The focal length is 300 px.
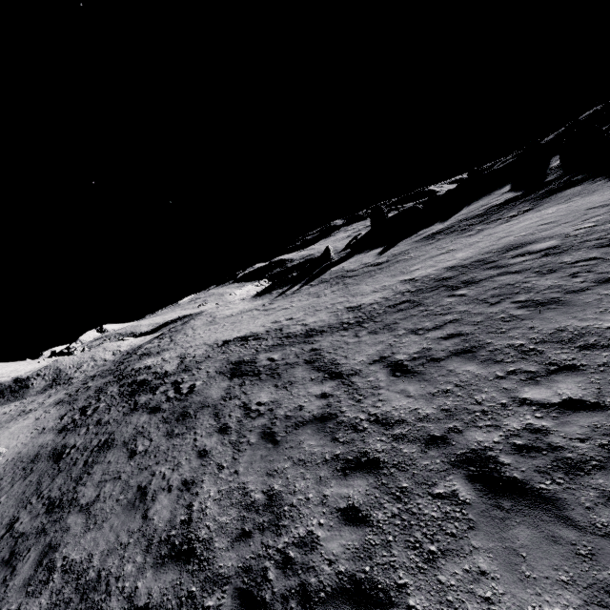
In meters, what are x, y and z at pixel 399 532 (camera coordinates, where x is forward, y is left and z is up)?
(4.53, -1.41, -3.37)

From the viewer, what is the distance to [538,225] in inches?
622

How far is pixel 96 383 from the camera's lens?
80.4 feet

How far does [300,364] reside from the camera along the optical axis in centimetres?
1230

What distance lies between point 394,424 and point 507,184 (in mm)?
38103

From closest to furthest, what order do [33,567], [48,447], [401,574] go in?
[401,574] < [33,567] < [48,447]

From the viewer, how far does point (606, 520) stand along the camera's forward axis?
3.51m

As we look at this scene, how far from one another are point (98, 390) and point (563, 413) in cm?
2602

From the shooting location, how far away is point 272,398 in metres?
10.6

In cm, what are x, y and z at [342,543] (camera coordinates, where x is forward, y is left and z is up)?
(479, -59, -375)

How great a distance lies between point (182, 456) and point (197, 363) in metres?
9.73

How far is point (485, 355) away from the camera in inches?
290

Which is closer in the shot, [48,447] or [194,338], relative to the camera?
[48,447]

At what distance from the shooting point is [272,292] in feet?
131

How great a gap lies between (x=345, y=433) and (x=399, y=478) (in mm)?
1904

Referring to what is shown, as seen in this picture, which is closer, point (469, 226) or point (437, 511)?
point (437, 511)

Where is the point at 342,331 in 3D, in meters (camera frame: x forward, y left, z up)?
(13.94, -1.72, -1.20)

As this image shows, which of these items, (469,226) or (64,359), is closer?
(469,226)

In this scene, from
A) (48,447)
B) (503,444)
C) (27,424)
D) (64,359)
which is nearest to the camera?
(503,444)

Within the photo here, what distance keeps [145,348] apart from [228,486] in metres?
27.1

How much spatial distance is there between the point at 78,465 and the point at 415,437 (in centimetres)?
1349

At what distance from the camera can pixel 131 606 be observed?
18.4 ft

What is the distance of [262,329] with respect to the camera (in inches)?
831
